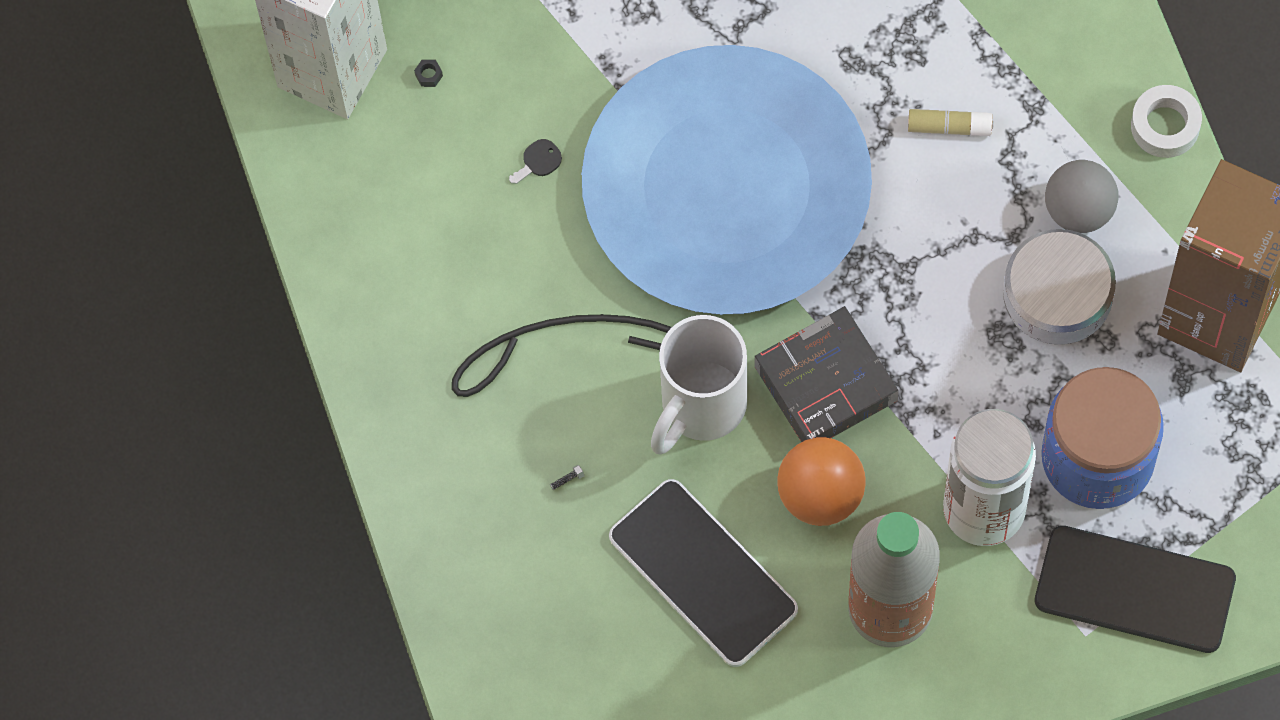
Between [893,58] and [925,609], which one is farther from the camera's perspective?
[893,58]

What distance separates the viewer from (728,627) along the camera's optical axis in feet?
10.95

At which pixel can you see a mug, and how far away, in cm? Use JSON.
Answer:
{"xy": [700, 381], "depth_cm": 341.0}

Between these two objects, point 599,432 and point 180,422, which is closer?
point 599,432

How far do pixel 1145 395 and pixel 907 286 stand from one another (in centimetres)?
23.2

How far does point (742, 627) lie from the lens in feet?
10.95

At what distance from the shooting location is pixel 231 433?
4.11 meters

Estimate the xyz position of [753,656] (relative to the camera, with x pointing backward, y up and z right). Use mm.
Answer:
(-3339, -223, 85)

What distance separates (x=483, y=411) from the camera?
341.0 centimetres

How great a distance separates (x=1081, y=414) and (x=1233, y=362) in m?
0.16

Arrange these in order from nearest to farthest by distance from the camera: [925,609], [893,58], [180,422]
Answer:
[925,609] → [893,58] → [180,422]

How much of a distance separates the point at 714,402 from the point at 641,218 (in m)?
0.20

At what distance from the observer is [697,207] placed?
345.8 centimetres

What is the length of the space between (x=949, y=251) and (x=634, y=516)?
0.33 metres

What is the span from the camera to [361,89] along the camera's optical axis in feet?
11.46

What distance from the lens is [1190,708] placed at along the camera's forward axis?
4.00 m

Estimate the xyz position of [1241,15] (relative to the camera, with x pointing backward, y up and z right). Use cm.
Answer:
(-422.8, 32.8, 57.3)

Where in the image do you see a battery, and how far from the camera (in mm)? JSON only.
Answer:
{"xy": [950, 122], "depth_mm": 3462}

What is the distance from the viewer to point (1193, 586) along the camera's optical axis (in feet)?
10.96
